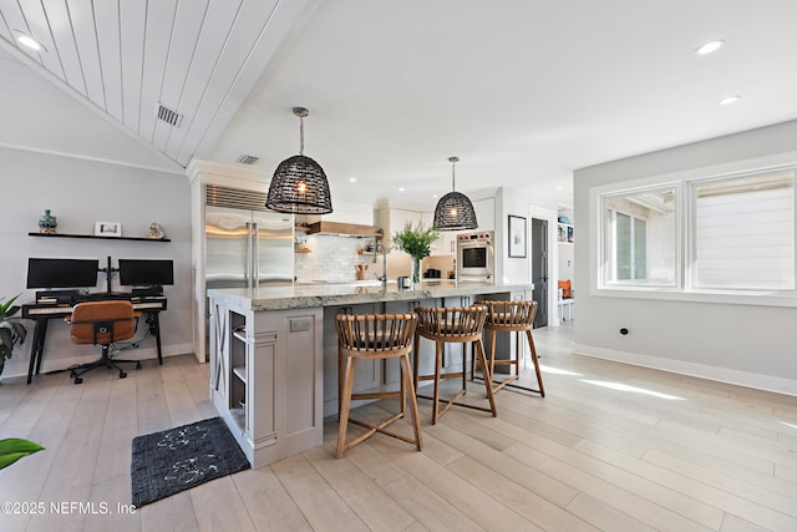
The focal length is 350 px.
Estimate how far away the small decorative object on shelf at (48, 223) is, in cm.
385.7
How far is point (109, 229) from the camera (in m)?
4.211
